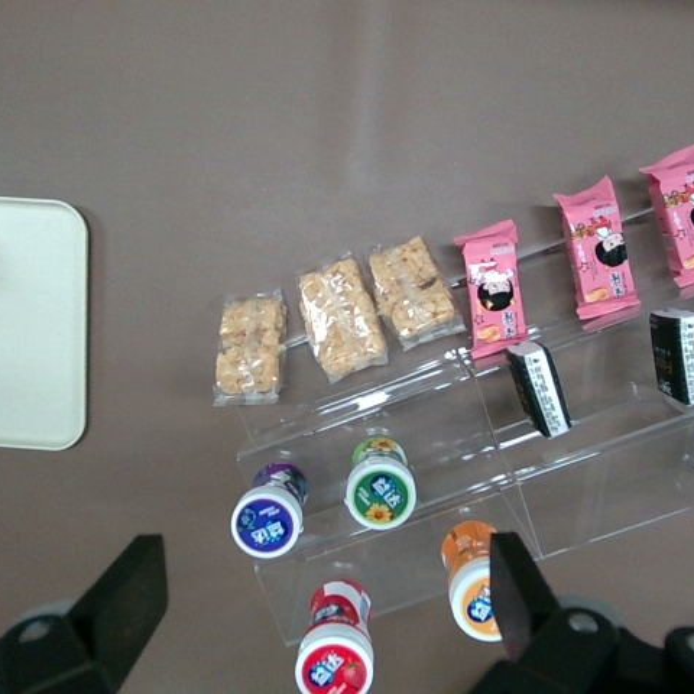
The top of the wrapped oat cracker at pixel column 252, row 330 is 55 mm above the table.
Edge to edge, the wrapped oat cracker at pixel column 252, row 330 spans 63 mm.
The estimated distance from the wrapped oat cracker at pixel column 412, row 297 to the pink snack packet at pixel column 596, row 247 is 176 mm.
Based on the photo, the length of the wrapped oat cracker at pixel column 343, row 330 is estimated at 114 mm.
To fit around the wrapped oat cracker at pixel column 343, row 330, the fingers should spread 72 mm.
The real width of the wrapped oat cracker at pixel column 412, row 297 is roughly 71 mm.
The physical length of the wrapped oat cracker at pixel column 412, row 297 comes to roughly 102 mm.
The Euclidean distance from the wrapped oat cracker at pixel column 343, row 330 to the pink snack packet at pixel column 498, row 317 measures 150 mm.
